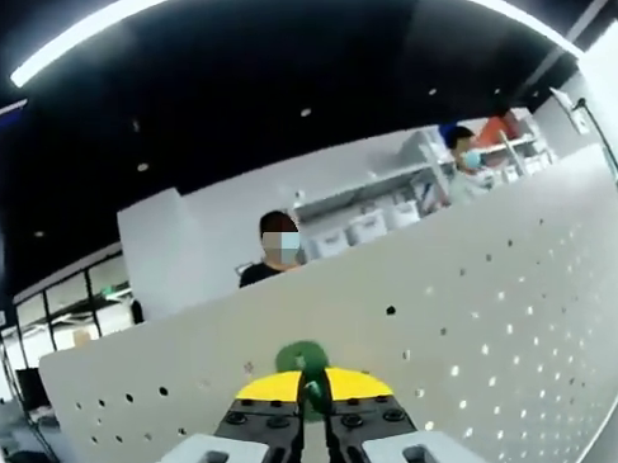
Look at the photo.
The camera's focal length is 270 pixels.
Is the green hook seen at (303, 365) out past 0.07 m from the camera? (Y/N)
Y
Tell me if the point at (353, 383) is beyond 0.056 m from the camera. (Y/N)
Y
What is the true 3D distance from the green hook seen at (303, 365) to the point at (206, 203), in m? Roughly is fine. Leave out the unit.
2.8
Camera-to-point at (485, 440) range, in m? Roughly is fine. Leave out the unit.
0.1
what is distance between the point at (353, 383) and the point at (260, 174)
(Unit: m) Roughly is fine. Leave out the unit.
2.9
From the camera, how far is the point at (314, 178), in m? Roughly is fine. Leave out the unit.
2.9
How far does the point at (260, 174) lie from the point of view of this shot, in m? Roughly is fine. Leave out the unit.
2.8
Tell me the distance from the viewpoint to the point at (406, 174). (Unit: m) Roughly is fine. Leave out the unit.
2.5
